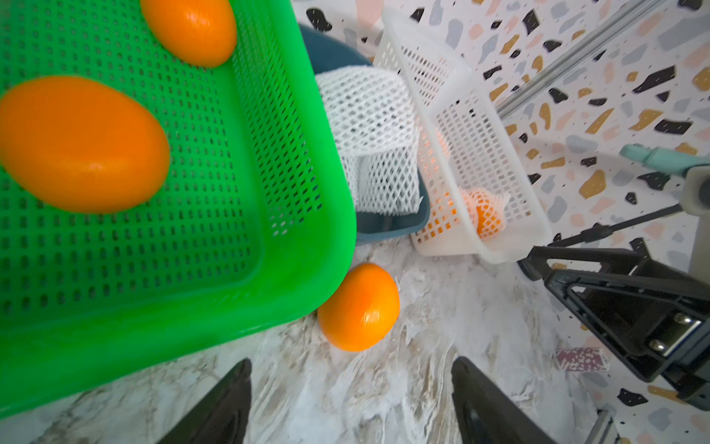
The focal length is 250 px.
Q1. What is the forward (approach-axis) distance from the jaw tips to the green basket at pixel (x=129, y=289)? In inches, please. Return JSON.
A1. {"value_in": 2.8}

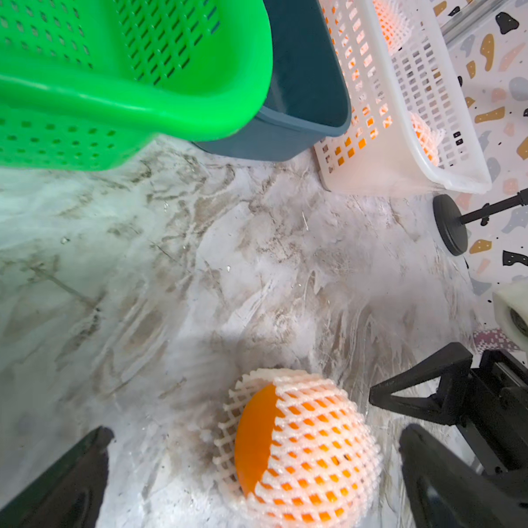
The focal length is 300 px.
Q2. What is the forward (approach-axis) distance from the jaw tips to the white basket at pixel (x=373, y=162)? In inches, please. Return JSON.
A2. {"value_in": 8.4}

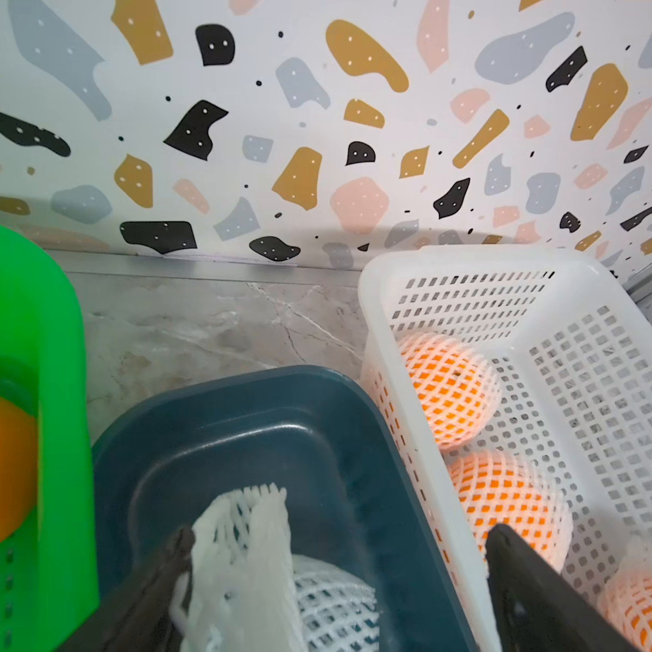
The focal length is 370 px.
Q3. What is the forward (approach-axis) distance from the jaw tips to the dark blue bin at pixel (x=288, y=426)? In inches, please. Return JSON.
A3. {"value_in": 5.6}

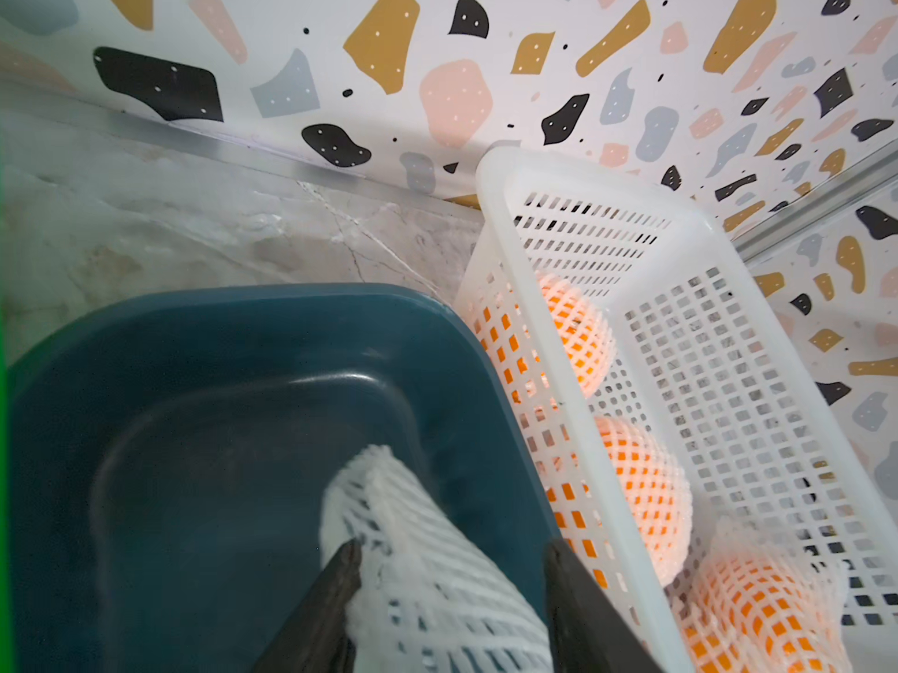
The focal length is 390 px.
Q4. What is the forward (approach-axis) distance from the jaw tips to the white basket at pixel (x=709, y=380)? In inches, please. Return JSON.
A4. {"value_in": 7.4}

